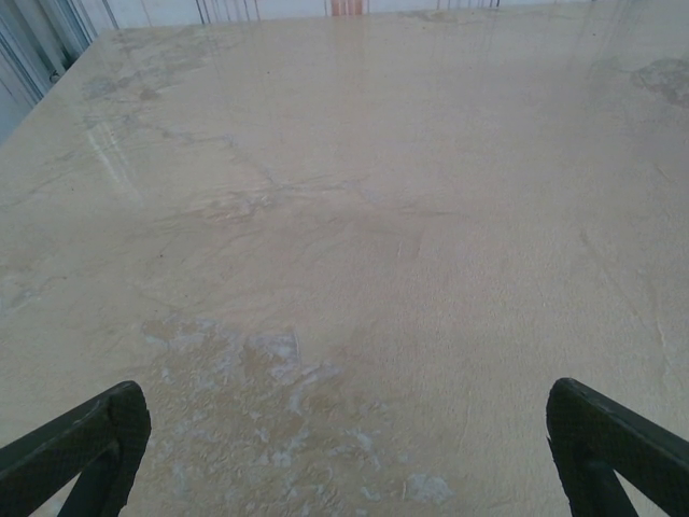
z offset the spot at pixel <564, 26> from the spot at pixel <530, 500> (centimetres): 21.8
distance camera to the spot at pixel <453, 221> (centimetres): 22.1
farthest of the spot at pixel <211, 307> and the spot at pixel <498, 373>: spot at pixel <211, 307>
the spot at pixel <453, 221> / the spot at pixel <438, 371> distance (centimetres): 8.5
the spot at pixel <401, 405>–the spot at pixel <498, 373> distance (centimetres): 4.2
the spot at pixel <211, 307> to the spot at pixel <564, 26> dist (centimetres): 37.2
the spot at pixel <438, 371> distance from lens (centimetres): 16.9
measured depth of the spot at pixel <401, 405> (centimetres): 16.1
